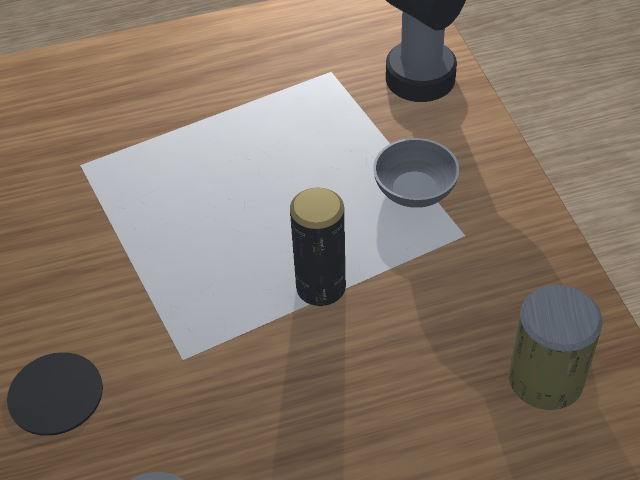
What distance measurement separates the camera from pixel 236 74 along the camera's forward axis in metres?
1.34

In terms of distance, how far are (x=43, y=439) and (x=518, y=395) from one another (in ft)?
1.52

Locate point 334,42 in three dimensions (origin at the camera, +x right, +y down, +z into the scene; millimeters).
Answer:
(19, -261, 1374)

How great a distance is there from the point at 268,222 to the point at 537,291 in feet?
1.12

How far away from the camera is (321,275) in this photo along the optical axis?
105.1cm

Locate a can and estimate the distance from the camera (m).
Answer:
(554, 346), 0.926 m

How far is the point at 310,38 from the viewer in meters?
1.38

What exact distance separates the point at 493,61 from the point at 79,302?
1864 millimetres

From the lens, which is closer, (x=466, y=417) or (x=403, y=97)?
(x=466, y=417)

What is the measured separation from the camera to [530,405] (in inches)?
39.84

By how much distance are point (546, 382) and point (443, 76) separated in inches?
17.91

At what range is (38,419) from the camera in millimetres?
1014

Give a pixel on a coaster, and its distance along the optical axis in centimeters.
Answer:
[55,394], 103.2 centimeters

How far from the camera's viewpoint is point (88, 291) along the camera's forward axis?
1119 mm

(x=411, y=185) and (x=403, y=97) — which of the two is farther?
(x=403, y=97)

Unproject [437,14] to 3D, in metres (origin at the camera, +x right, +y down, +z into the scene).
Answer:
(0.135, -0.259, 1.191)

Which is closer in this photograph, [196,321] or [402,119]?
[196,321]

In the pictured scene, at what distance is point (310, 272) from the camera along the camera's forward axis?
105.0cm

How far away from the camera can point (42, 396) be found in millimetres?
1031
